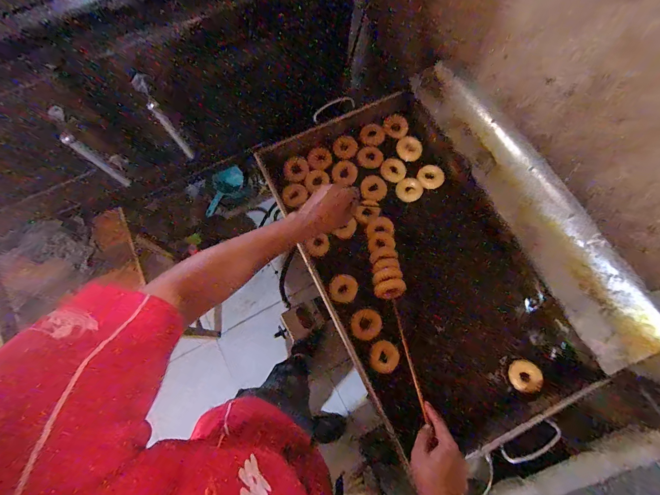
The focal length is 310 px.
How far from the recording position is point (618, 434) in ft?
2.118

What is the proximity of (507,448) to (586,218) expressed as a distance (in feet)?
1.671

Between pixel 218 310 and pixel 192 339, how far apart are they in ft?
0.553

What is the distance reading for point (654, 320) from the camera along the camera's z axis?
24.72 inches

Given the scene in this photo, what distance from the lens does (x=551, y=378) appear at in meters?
0.689

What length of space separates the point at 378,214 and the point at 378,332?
30.7 cm

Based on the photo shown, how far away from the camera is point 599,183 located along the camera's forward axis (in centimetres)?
63.8

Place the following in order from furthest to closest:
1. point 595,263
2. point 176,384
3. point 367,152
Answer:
point 176,384, point 367,152, point 595,263

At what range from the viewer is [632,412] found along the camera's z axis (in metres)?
0.651

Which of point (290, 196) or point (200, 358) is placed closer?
point (290, 196)

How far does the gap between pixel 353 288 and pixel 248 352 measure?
3.291 ft

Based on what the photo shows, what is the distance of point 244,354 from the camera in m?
1.548

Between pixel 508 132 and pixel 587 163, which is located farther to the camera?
pixel 508 132

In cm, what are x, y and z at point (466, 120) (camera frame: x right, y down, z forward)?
(35.2, -32.7, 80.1)

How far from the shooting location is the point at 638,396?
2.141 ft

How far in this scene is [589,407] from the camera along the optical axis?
0.675 m

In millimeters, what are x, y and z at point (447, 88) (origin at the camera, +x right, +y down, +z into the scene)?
(308, -418, 817)

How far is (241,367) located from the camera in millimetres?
1538

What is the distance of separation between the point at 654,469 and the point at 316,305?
2.624 feet

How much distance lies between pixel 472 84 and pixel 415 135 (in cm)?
18.0

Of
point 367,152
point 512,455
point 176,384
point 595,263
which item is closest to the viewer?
point 512,455

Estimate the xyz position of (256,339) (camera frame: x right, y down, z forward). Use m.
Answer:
(-0.368, 0.459, 1.552)

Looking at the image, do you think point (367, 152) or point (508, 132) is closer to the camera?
point (508, 132)
